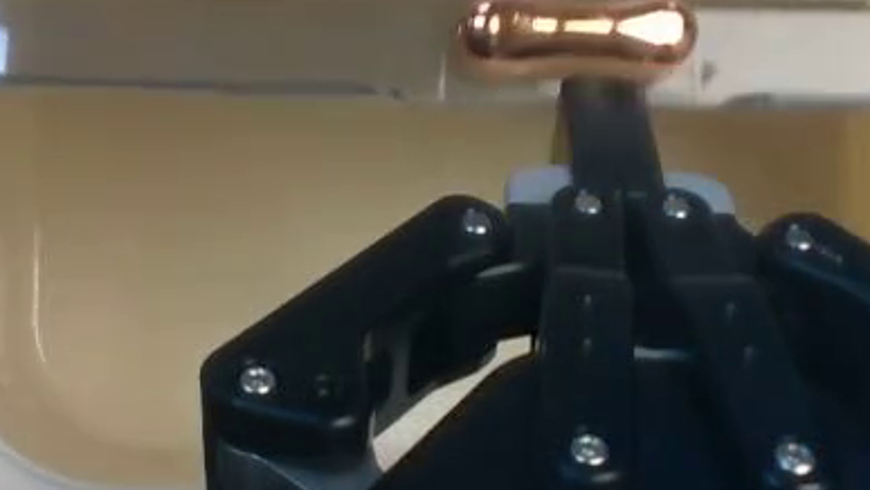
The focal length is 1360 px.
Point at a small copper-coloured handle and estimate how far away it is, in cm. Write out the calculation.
Position in the image: (511, 39)
Edges: (457, 42), (693, 42)
Apparent size = 693 − 457 = 236 px
Real size ≈ 4.4 cm
Distance = focal length × real size ÷ apparent size = 1360 × 4.4 ÷ 236 = 25.4 cm
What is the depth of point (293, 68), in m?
0.260
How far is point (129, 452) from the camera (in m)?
0.504
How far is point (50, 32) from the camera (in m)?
0.254
